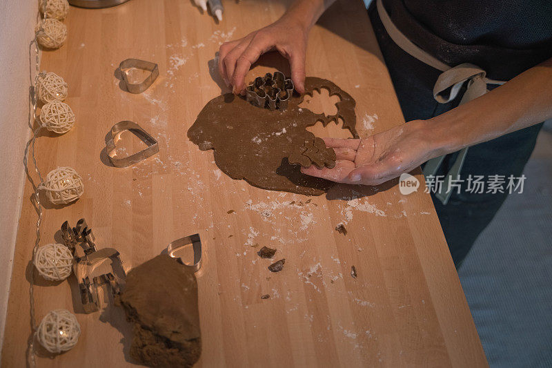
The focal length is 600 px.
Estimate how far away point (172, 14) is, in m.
0.934
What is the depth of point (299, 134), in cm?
80.4
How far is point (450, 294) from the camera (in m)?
0.700
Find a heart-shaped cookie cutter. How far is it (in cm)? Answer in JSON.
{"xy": [136, 132], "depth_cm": 80.4}
